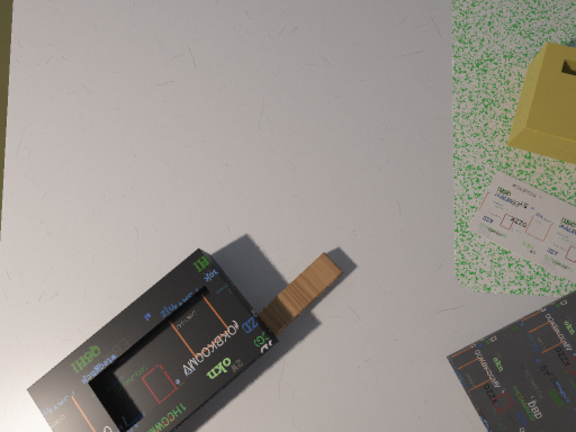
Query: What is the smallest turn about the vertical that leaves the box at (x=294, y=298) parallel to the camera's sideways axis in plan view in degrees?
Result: 43
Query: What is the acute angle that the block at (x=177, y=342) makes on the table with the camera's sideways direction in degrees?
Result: 40
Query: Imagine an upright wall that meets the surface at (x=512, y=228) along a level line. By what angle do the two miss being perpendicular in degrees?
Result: 0
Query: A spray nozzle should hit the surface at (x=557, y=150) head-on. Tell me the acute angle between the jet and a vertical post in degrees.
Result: 90
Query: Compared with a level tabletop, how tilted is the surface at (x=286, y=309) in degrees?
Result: 0
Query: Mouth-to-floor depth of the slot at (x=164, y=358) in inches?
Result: 0.6
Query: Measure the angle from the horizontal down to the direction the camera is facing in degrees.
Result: 77
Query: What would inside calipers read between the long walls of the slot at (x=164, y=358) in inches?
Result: 1.7
